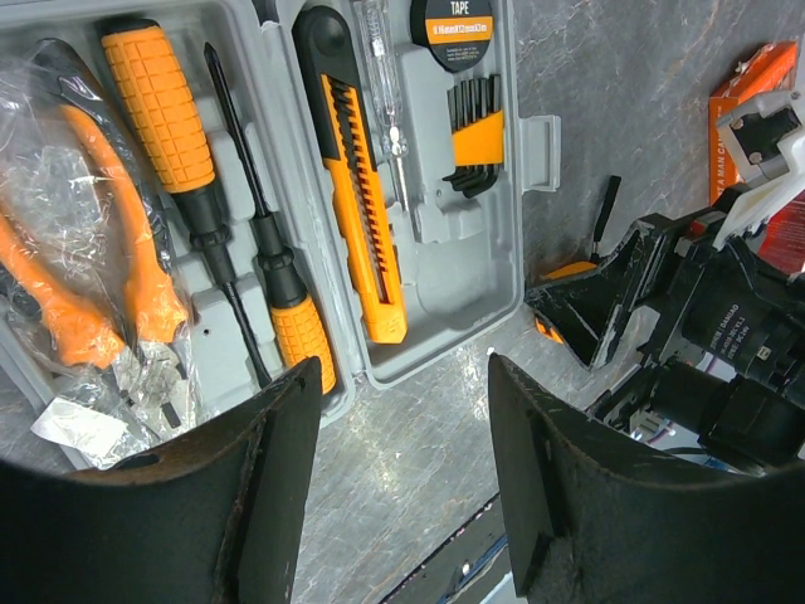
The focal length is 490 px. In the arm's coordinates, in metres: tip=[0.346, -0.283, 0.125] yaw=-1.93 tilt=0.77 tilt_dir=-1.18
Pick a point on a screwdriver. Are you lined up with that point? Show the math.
Screwdriver: pixel (297, 321)
Going straight down, the gripper lands at: (285, 287)
Error right in the image ≈ 0.003 m
Error up in the image ≈ -0.017 m
Image right, in the arm's axes = (cos(yaw), sin(yaw)) = (cos(-1.93), sin(-1.93)) = (-0.352, -0.936)
Image up, in the arm's axes = (-sin(yaw), cos(yaw)) = (0.936, -0.352)
Move = error right · image right + error up · image up = 0.003 · (-0.352, -0.936) + (-0.017) · (0.936, -0.352) = (-0.017, 0.003) m
Goal = tip + move = (0.346, -0.283) + (-0.017, 0.003) = (0.329, -0.280) m
Length of the move = √((-0.017)² + 0.003²) = 0.017 m
Lined up (within 0.02 m)? 0.017 < 0.02, so yes
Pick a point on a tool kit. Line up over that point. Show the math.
Tool kit: pixel (289, 181)
Going straight down, the gripper lands at: (285, 287)
Error right in the image ≈ 0.004 m
Error up in the image ≈ 0.045 m
Image right, in the arm's axes = (cos(yaw), sin(yaw)) = (cos(-1.93), sin(-1.93)) = (-0.352, -0.936)
Image up, in the arm's axes = (-sin(yaw), cos(yaw)) = (0.936, -0.352)
Move = error right · image right + error up · image up = 0.004 · (-0.352, -0.936) + 0.045 · (0.936, -0.352) = (0.041, -0.020) m
Goal = tip + move = (0.346, -0.283) + (0.041, -0.020) = (0.387, -0.303) m
Length of the move = √(0.041² + (-0.020)²) = 0.046 m
Lined up before the move (within 0.02 m)? 0.046 ≥ 0.02, so no
